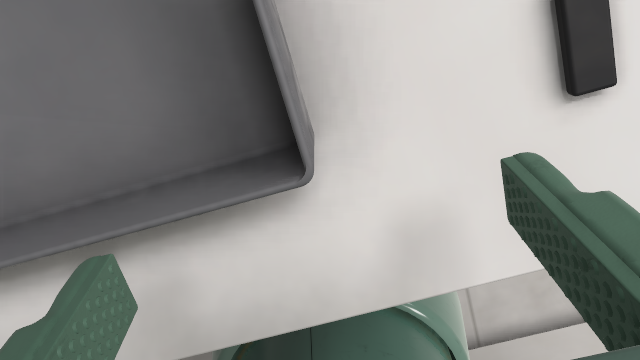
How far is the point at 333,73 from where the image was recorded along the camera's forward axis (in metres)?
0.217

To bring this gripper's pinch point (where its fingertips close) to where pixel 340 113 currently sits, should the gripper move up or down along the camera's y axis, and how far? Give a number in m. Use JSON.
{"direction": "up", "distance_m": 0.044}

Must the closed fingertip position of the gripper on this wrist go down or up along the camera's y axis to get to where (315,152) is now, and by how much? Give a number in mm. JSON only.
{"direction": "up", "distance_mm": 28}

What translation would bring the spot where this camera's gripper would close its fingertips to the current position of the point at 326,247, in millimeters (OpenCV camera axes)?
(6, 15, 90)

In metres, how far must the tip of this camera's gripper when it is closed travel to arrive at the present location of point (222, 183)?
0.061

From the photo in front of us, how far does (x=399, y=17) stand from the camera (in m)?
0.210

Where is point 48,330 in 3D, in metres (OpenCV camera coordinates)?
(-0.062, 0.034, 0.120)

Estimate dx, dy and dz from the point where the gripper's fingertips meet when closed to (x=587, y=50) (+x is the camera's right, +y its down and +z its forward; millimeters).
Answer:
(107, -66, 55)

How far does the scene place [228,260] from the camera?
244 mm

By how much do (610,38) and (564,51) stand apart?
17 mm

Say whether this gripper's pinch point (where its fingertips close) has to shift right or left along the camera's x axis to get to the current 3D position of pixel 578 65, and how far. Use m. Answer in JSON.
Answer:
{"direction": "right", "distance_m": 0.104}

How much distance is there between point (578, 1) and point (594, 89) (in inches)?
1.39

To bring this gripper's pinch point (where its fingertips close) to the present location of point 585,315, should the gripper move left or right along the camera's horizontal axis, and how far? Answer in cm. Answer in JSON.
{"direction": "right", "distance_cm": 5.6}

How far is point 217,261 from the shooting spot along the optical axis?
0.801 ft

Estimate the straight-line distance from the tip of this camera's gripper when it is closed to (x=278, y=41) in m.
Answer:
0.067

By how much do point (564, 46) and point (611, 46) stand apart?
0.017 m

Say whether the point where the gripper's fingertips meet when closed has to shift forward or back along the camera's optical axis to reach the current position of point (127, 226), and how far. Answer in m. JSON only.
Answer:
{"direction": "forward", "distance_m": 0.033}

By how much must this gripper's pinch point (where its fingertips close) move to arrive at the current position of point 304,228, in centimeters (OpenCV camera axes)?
(-0.4, 0.6, 8.7)

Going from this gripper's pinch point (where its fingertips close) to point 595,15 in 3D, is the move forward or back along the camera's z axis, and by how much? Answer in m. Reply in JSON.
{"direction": "forward", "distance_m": 0.050}

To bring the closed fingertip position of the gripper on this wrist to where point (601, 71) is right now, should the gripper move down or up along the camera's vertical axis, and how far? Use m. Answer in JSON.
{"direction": "up", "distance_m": 0.059}
